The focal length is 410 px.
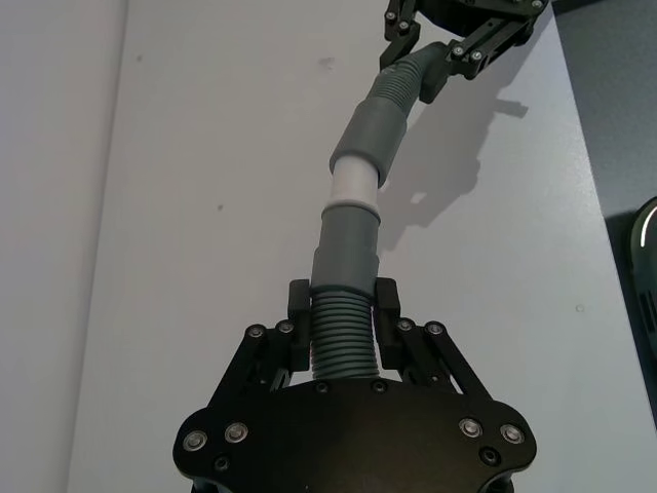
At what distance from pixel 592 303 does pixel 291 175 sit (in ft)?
0.765

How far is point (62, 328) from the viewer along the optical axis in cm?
34.3

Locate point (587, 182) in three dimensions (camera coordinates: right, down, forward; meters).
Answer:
(0.173, -0.044, 0.265)

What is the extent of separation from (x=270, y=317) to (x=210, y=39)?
0.946 feet

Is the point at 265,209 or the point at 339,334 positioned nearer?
the point at 339,334

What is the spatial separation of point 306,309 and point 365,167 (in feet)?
0.214

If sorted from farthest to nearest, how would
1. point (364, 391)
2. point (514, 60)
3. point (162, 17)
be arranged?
point (162, 17) → point (514, 60) → point (364, 391)

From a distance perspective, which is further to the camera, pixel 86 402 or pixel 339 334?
pixel 86 402

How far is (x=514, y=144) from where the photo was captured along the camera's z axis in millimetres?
286

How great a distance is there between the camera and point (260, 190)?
340 mm

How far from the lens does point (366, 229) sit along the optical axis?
0.159m

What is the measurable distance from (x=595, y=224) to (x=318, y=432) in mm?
247

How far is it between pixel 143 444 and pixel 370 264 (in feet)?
0.848

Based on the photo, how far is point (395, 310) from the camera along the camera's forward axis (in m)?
0.145

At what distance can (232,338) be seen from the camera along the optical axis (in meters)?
0.311

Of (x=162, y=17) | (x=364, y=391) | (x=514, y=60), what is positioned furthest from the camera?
(x=162, y=17)

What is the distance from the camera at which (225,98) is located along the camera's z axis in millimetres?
377

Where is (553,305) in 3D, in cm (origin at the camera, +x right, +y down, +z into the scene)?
(14.3, 3.6, 25.3)

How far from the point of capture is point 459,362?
0.127 meters

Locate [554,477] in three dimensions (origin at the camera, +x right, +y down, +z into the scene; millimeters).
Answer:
(128, 129, 225)

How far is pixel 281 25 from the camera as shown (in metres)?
0.382

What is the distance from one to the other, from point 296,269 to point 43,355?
220mm
